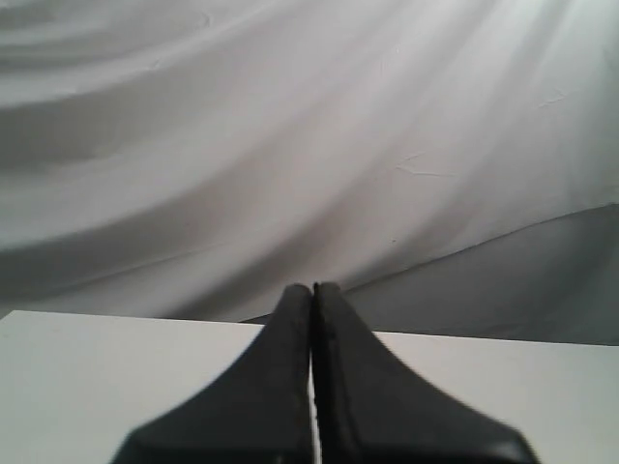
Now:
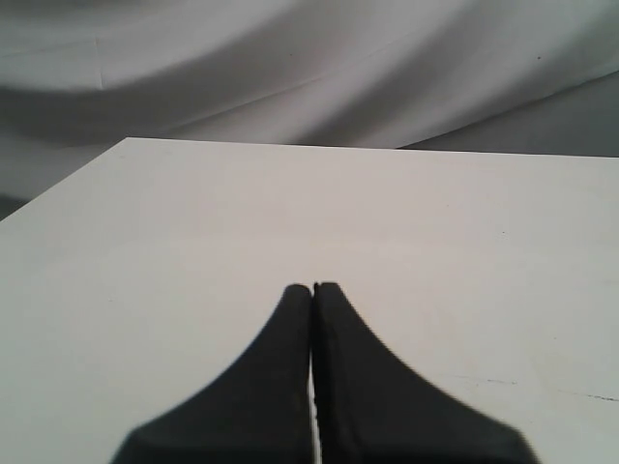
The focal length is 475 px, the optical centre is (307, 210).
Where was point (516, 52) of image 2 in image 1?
[376, 235]
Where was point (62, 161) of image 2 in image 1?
out of view
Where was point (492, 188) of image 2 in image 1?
hidden
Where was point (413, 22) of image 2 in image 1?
[293, 208]
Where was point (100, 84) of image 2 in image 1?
out of view
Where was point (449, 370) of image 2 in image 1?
out of view
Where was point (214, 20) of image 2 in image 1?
[115, 195]
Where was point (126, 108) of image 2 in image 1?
[13, 269]
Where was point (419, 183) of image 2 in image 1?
hidden
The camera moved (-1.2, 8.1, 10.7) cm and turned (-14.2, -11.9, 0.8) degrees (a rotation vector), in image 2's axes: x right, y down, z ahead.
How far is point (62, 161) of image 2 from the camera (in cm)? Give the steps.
Same point in image 1: out of view, so can't triangulate
Depth by eye ≈ 114.9 cm
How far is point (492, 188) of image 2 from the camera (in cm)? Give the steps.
Same point in image 1: hidden, so can't triangulate
Depth by eye ≈ 58.3 cm
